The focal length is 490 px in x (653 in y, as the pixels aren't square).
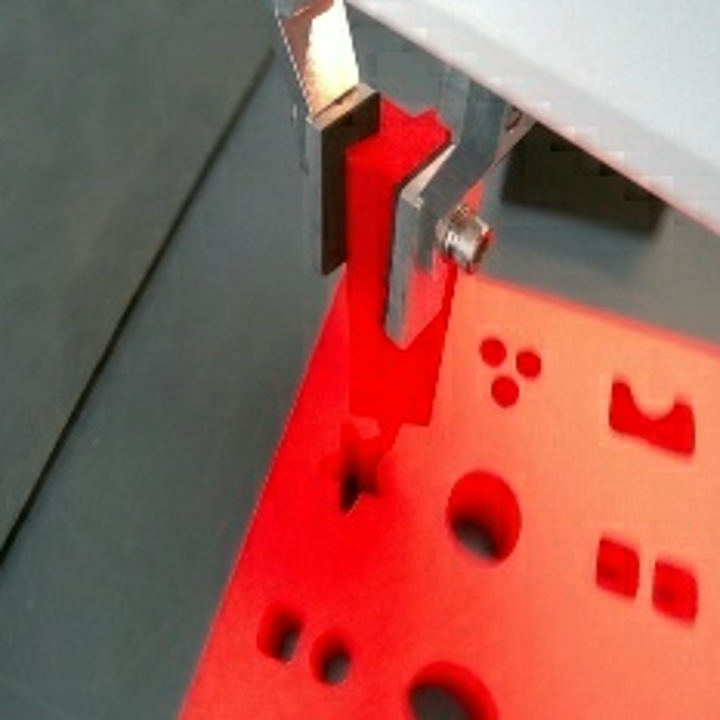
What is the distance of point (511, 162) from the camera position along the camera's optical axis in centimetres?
37.5

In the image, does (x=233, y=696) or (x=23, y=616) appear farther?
(x=23, y=616)

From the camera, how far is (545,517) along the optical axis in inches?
9.26

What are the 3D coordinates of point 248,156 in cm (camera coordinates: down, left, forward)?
(-13.7, 10.0, 43.3)

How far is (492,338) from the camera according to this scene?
0.920ft

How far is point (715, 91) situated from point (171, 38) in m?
0.444

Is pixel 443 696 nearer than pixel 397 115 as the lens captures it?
No

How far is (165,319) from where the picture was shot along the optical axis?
1.170 feet

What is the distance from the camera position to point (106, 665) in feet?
0.836

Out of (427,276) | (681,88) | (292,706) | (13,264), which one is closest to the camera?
(681,88)

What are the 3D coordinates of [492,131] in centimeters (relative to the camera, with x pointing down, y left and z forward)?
(-3.6, -2.8, 10.4)

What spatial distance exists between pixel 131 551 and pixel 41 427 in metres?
0.089

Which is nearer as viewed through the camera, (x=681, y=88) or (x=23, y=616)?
(x=681, y=88)

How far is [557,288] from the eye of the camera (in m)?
0.356

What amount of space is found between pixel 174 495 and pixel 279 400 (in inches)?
3.17

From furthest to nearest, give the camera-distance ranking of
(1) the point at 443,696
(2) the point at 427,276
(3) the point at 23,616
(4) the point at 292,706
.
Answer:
(3) the point at 23,616 → (1) the point at 443,696 → (4) the point at 292,706 → (2) the point at 427,276

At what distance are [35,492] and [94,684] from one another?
10.6 cm

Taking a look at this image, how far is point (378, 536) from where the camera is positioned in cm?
23.4

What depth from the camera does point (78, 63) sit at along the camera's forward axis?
35.0cm

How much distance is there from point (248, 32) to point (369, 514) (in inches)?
15.69

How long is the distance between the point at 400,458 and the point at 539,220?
218 mm

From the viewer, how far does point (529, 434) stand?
0.834 ft

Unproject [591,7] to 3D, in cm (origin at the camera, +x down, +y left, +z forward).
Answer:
(-3.6, -3.2, 6.7)
